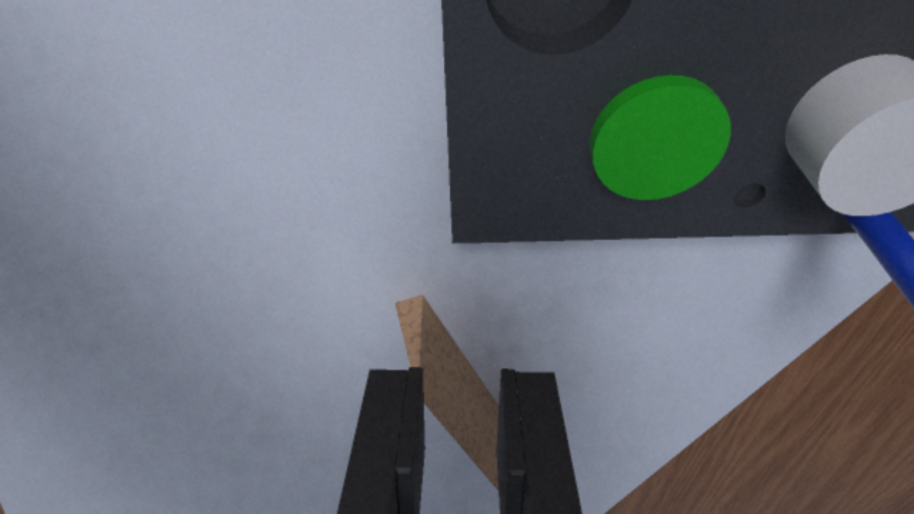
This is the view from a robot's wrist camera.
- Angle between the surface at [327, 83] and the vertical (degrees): 90
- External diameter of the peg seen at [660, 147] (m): 0.04
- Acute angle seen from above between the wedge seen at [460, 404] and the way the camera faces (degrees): 22
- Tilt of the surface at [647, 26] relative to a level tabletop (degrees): 0
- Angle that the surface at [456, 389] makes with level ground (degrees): 90
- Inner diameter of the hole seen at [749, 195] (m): 0.01
